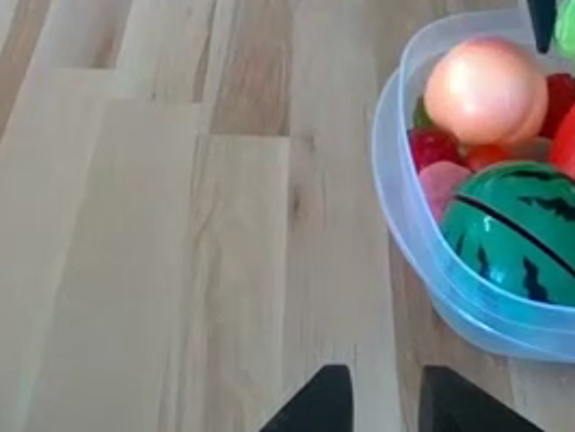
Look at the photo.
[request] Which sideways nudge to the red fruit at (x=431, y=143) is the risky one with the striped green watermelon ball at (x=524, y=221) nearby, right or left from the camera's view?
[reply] right
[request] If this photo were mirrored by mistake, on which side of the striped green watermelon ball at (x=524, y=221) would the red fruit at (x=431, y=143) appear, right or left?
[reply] right
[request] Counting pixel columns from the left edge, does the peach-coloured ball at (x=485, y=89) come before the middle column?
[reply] no
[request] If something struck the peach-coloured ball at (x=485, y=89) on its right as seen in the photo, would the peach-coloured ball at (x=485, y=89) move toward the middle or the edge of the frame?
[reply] the middle
